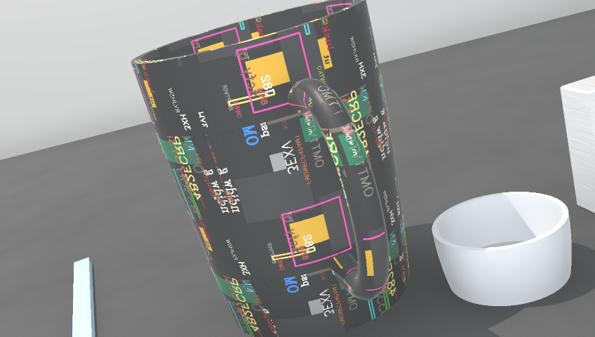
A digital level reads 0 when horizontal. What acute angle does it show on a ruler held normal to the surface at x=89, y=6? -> 0 deg
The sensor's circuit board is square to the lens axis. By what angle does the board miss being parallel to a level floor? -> 73 deg
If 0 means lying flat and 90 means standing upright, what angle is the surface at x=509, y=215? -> 86 deg
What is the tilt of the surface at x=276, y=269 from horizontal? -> 85 deg
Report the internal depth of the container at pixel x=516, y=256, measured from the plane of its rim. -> 0.8 inches
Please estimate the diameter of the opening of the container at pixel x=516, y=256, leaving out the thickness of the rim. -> 1.9 inches
